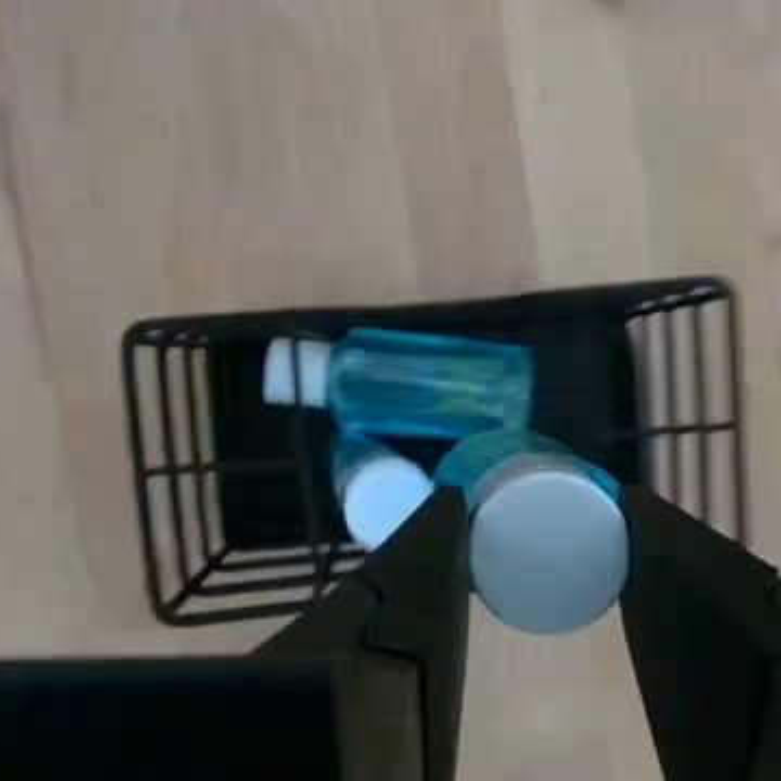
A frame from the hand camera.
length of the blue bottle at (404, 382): 4 in
